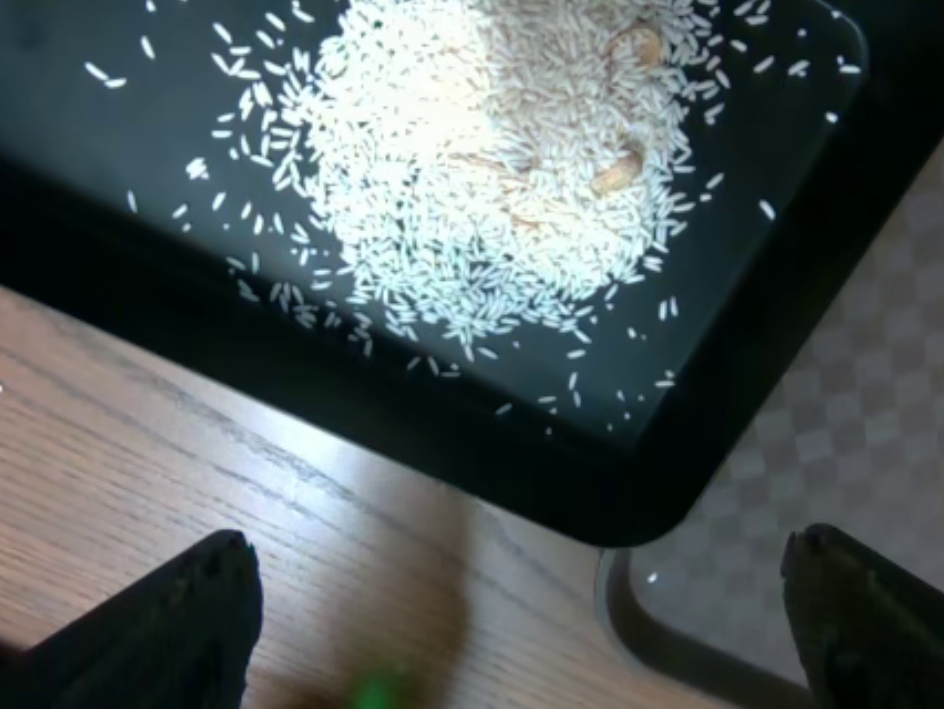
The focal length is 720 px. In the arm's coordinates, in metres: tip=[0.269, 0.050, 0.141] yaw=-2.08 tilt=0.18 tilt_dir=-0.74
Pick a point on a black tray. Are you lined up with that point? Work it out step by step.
Black tray: pixel (3, 200)
Where the gripper would land: (496, 286)
Error right in the picture: about -0.154 m
Error up in the picture: about 0.028 m
Picture right, in the arm's axes = (cos(yaw), sin(yaw)) = (cos(-2.08), sin(-2.08)) = (-0.487, -0.873)
Picture up, in the arm's axes = (-sin(yaw), cos(yaw)) = (0.873, -0.487)
Move = error right * picture right + error up * picture up = -0.154 * (-0.487, -0.873) + 0.028 * (0.873, -0.487) = (0.099, 0.121) m
New position = tip + move = (0.269, 0.050) + (0.099, 0.121) = (0.368, 0.171) m
Length of the move = sqrt(0.099^2 + 0.121^2) = 0.156 m
Lined up (within 0.02 m)? 0.156 >= 0.02, so no
